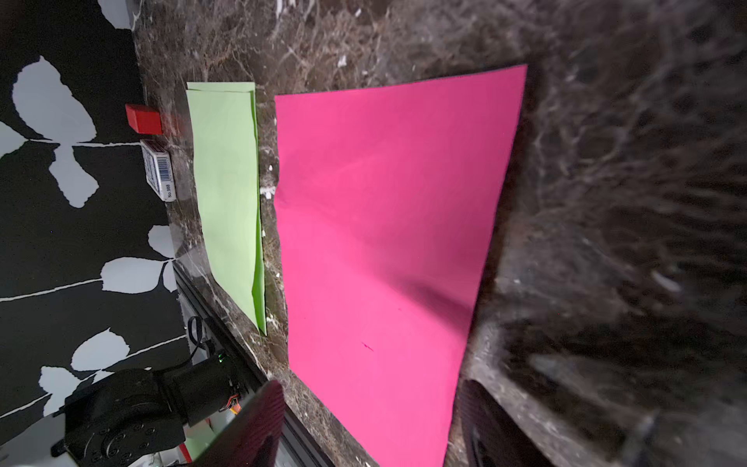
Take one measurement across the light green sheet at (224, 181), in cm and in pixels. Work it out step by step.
Physical size ~ 20.9 cm
Endpoints: (220, 82), (230, 296)
Apparent size = sqrt((230 - 220)**2 + (296 - 82)**2) = 214 px
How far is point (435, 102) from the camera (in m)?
0.10
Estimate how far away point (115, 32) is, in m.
0.41
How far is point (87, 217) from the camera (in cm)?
43.8
